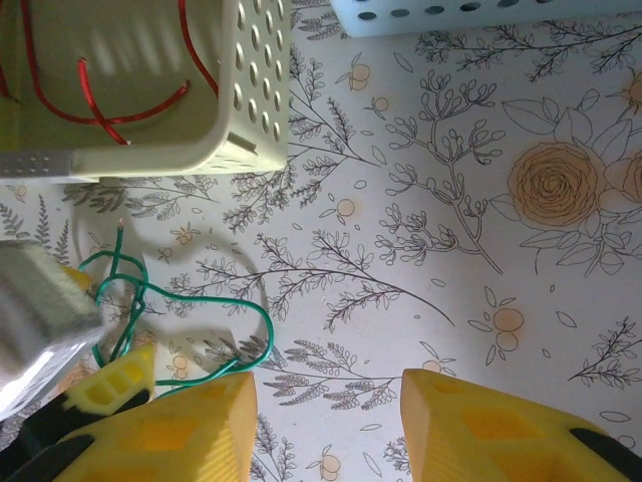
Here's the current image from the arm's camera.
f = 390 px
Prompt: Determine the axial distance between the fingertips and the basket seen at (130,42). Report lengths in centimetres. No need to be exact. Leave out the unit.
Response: 19

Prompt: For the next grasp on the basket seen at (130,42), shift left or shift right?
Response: left

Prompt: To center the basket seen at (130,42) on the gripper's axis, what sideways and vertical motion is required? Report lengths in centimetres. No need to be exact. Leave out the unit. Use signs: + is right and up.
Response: (-12, 8)

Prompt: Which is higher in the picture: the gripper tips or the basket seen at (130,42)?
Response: the basket seen at (130,42)

